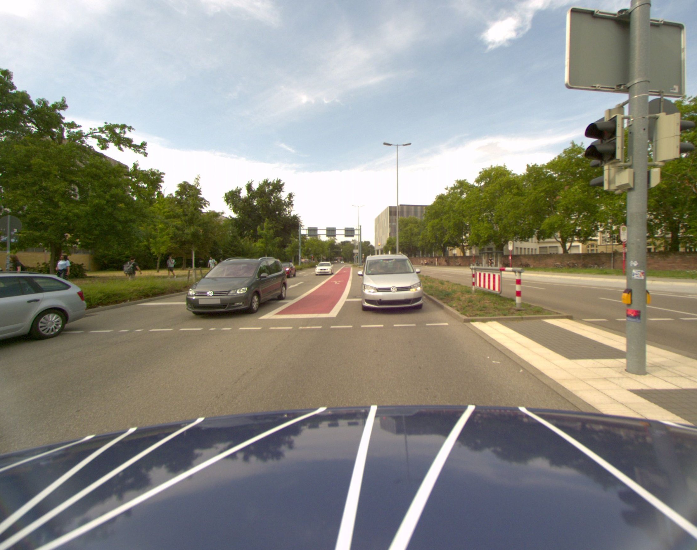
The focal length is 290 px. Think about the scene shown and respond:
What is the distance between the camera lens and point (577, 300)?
962cm

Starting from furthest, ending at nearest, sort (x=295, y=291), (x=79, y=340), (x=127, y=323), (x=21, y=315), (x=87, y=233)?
(x=87, y=233) → (x=295, y=291) → (x=127, y=323) → (x=79, y=340) → (x=21, y=315)

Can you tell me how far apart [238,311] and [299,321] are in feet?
5.71

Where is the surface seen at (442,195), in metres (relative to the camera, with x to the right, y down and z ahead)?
(21.62, -18.01, 62.95)

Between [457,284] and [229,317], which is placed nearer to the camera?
[229,317]

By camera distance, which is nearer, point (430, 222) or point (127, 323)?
point (127, 323)

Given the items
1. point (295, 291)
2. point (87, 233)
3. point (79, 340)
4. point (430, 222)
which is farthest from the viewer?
point (430, 222)

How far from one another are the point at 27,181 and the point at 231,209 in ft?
137

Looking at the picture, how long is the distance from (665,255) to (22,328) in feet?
158

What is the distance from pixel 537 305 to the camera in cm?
885

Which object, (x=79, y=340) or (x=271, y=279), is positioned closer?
(x=79, y=340)

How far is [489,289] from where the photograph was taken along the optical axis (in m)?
8.92

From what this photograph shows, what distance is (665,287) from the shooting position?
1337cm

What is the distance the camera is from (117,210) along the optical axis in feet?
62.7

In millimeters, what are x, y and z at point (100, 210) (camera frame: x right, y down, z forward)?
(-14320, -3831, 18130)

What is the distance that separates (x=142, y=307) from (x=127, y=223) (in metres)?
11.1

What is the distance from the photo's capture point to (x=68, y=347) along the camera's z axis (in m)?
6.69

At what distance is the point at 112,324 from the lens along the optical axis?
351 inches

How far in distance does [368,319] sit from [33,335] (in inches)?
282

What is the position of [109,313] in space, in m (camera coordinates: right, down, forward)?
(-8.17, 1.29, 10.91)

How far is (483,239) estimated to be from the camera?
147ft

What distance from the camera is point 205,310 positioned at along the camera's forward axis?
8475mm

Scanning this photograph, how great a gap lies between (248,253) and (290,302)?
42750 mm
